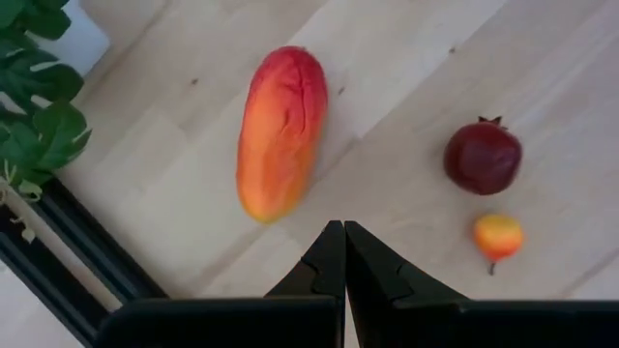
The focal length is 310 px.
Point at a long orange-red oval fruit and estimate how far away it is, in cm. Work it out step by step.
Position in the image: (280, 130)
Edge pixels: (262, 221), (299, 46)
Size in pixels = sqrt((299 - 262)**2 + (221 - 46)**2) = 179 px
Real size ~ 11.6 cm
Depth = focal length * real size / size in pixels = 310 * 11.6 / 179 = 20.1 cm
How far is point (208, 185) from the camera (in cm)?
25.9
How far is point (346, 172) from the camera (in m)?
0.25
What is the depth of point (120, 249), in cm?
26.2
